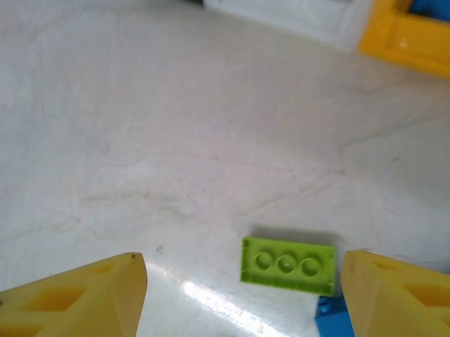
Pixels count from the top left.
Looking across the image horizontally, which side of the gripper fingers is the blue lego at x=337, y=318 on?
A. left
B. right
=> B. right
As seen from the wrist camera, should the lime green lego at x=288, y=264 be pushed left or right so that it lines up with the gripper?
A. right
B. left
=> B. left
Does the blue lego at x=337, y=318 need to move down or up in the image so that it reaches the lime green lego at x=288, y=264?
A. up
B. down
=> A. up
